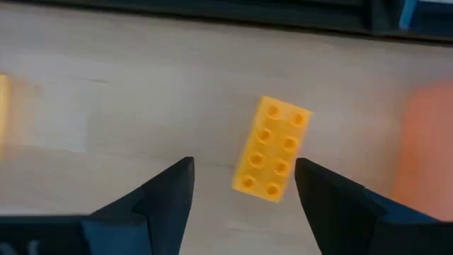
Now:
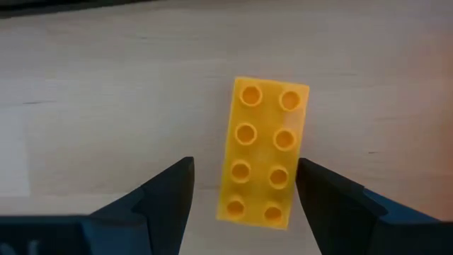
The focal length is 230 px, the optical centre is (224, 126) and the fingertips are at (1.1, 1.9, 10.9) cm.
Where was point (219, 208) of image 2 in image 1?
[236, 181]
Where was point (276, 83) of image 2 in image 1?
[291, 107]
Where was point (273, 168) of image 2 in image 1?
[278, 162]
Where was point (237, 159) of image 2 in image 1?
[255, 152]
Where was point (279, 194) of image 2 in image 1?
[279, 178]
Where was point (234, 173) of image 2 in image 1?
[252, 161]
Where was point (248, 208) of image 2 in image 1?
[256, 184]
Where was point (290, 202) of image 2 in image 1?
[286, 185]
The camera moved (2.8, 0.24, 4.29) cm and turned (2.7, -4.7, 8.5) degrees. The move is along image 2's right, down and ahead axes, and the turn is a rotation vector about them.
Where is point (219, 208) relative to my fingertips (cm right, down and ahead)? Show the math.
Match in image 1: (236, 181)
Lens distortion: small
With the camera's turn undone = (236, 181) rotated by (-2.7, 4.7, -8.5) degrees = (264, 189)
Disparity in x = 264 - 219 = 45 px
Pixels from centre = 264 - 224 = 40 px
Depth = (focal length * move right - pixels from centre * move ahead) / disparity = (230 * 2.8 - 40 * 4.29) / 45 = (644 - 171.6) / 45 = 472.4 / 45 = 10.5 cm
Right of the camera = (x - centre x) * depth / focal length = (219 - 224) * 10.5 / 230 = -0.2 cm
Down from the camera = (y - centre y) * depth / focal length = (208 - 126) * 10.5 / 230 = 3.7 cm
From the fingertips = (right, down, depth) - fingertips = (-0.2, 3.7, 10.5) - (1.1, 1.9, 10.9) = (-1.3, 1.8, -0.4) cm
Is that point where the fingertips would close? maybe
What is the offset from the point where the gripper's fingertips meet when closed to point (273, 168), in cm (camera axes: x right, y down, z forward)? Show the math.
Match in image 1: (278, 162)
Lens distortion: small
With the camera's turn undone = (278, 162) rotated by (-2.7, 4.7, -8.5) degrees = (305, 164)
Disparity in x = 305 - 273 = 32 px
Pixels from centre = 305 - 224 = 81 px
Depth = (focal length * move right - pixels from centre * move ahead) / disparity = (230 * 2.8 - 81 * 4.29) / 32 = (644 - 347.49) / 32 = 296.51 / 32 = 9.3 cm
Right of the camera = (x - centre x) * depth / focal length = (273 - 224) * 9.3 / 230 = 2.0 cm
Down from the camera = (y - centre y) * depth / focal length = (168 - 126) * 9.3 / 230 = 1.7 cm
From the fingertips = (right, down, depth) - fingertips = (2.0, 1.7, 9.3) - (1.1, 1.9, 10.9) = (0.9, -0.2, -1.6) cm
Is that point where the fingertips would close? yes
